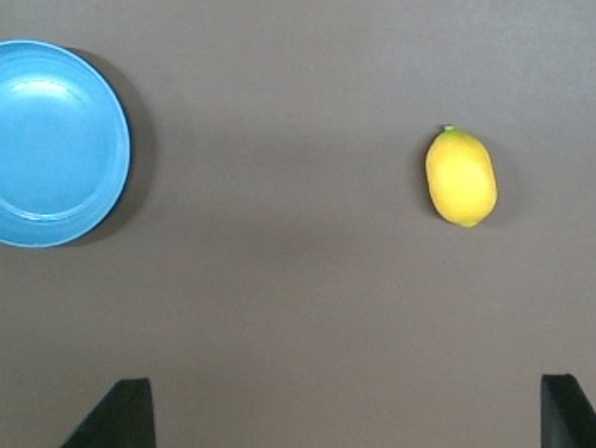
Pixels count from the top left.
The length of the yellow lemon is what, in centimetres?
Answer: The estimate for the length of the yellow lemon is 9.0 cm.
Find the true width of the yellow lemon. I need it in centimetres.
Answer: Edge to edge, the yellow lemon spans 6.0 cm.
How far are the yellow lemon at column 462, row 178 and the blue plate at column 28, row 143 from each other, in centimetres?
Answer: Going straight from the yellow lemon to the blue plate covers 41.8 cm.
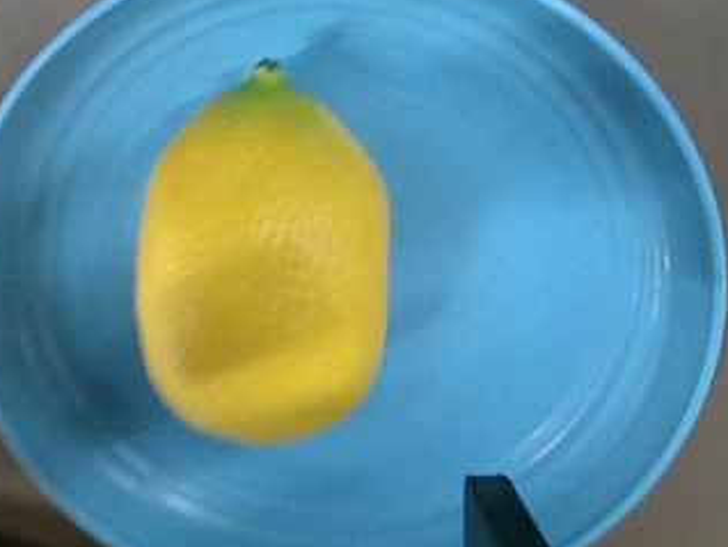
How far are the yellow lemon at column 264, row 257 and the blue plate at column 557, row 211 from each other, in centimetres?
Answer: Going straight from the yellow lemon to the blue plate covers 8.4 cm.
